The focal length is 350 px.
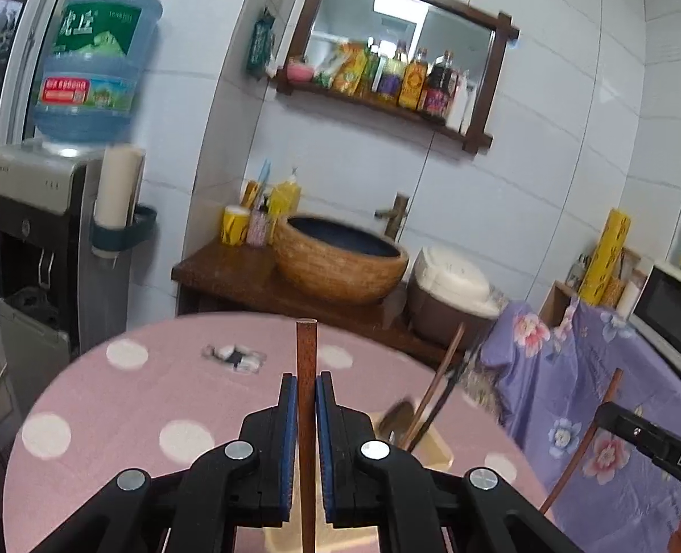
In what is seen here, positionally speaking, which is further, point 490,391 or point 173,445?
point 490,391

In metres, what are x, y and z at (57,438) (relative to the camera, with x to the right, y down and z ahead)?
(-0.329, 0.189, 0.276)

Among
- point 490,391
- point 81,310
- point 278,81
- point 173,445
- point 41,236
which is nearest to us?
point 173,445

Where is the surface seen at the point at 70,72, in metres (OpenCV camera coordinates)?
(-0.545, -0.443, 0.468)

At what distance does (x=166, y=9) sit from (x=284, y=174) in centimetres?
68.7

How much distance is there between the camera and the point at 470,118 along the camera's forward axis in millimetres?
1033

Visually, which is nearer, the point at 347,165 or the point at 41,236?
the point at 41,236

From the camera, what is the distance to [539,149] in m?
1.092

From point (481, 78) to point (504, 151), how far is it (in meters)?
0.277

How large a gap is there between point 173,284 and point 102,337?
26.2 cm

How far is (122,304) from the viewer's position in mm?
872

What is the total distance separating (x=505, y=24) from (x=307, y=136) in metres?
0.863

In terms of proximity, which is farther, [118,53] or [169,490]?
[118,53]

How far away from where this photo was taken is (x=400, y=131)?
1108mm

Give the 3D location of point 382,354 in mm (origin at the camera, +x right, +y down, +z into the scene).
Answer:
(89, 164, 723)

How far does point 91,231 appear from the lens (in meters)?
0.614

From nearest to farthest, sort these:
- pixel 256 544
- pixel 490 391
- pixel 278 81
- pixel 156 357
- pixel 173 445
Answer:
pixel 256 544 → pixel 173 445 → pixel 156 357 → pixel 490 391 → pixel 278 81

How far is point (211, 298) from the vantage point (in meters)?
0.852

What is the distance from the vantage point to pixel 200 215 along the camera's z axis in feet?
2.935

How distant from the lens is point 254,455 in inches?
2.76

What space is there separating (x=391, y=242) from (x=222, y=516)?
3.411ft

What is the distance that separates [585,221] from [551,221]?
0.181 metres

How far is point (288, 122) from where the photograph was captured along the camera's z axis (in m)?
1.108
